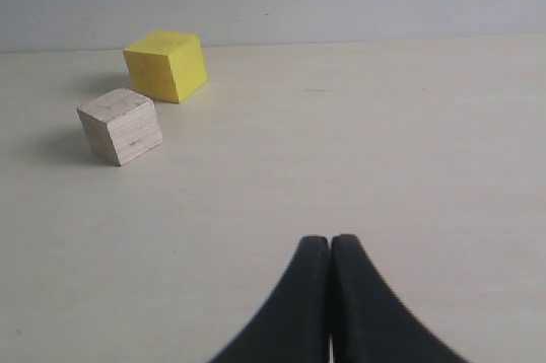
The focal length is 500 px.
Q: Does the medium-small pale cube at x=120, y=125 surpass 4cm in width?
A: yes
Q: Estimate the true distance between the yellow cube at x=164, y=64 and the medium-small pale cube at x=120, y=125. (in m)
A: 0.111
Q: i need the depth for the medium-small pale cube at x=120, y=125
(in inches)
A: 18.0
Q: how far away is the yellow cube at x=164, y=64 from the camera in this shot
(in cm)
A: 54.5
